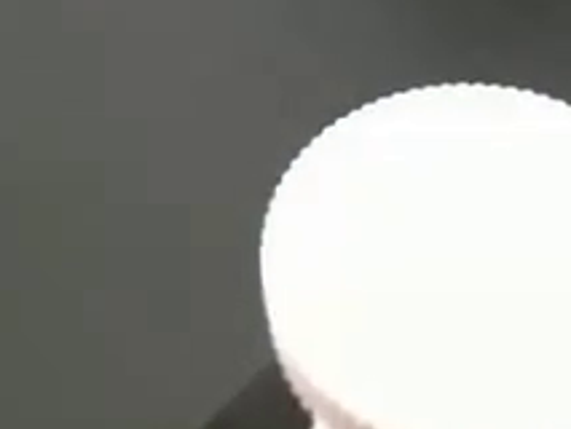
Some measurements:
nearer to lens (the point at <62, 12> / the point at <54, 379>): The point at <54, 379>
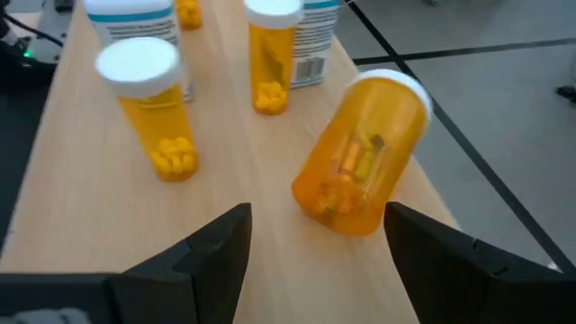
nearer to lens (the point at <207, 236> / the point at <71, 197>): The point at <207, 236>
